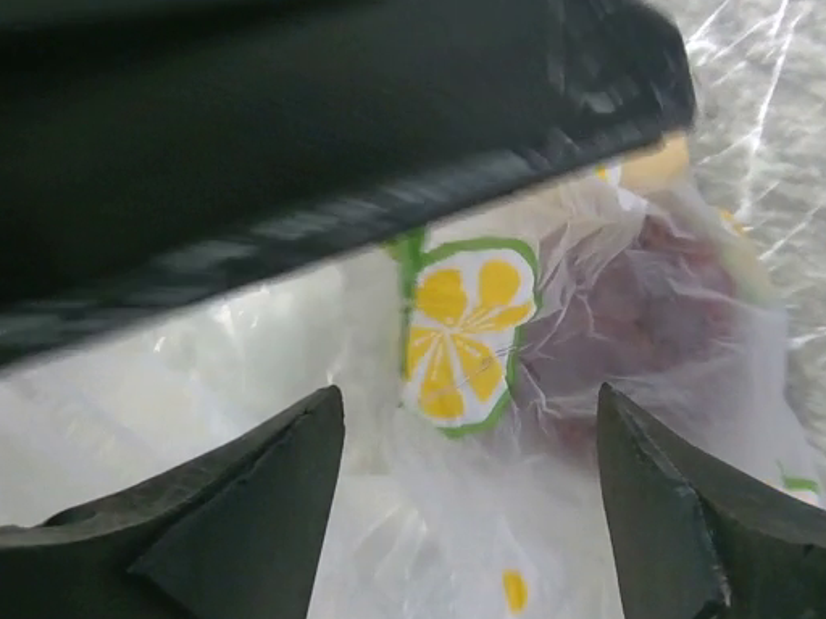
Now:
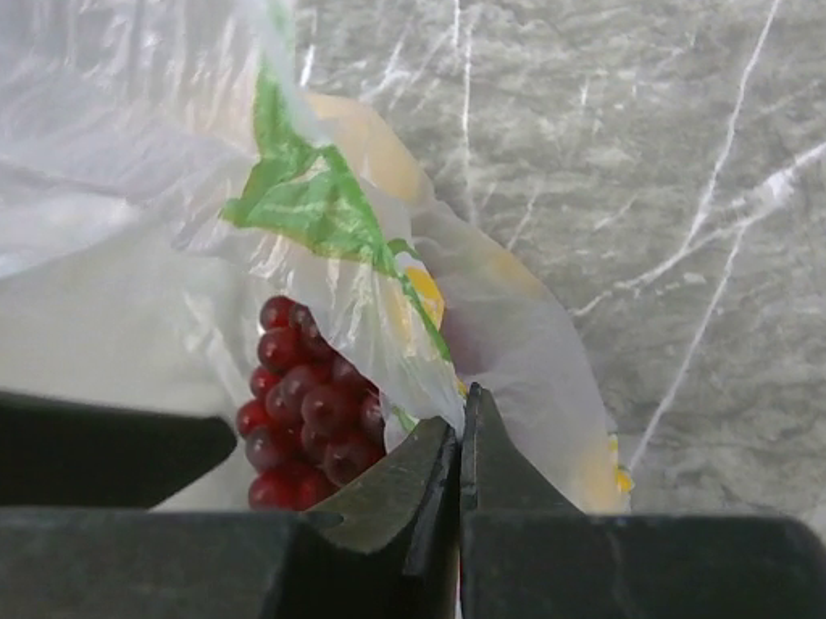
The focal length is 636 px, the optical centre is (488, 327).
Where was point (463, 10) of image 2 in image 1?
[792, 3]
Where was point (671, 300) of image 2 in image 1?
out of view
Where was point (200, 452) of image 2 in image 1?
moved
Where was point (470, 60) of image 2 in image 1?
[785, 54]
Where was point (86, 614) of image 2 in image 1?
on the gripper
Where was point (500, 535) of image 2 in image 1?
on the gripper
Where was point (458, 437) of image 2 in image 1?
on the gripper
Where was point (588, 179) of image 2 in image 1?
out of view
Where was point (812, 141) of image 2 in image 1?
out of view
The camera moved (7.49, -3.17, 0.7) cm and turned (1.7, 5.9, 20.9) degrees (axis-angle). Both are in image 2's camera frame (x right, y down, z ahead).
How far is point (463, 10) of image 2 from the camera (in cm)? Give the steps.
Match in image 1: (792, 3)
Lens distortion: small
Corrected for the turn = (792, 3) rotated by (-1.7, -5.9, -20.9) degrees = (589, -35)
Disparity in x = 589 − 463 = 126 px
Pixels from centre = 589 − 488 = 101 px
Depth = (focal length × move right − pixels from centre × move ahead) ÷ disparity = (636 × 7.49 − 101 × 0.7) ÷ 126 = (4763.64 − 70.7) ÷ 126 = 4692.94 ÷ 126 = 37.2 cm
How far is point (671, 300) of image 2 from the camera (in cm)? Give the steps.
Match in image 1: out of view, so can't triangulate
Depth by eye ≈ 27.4 cm
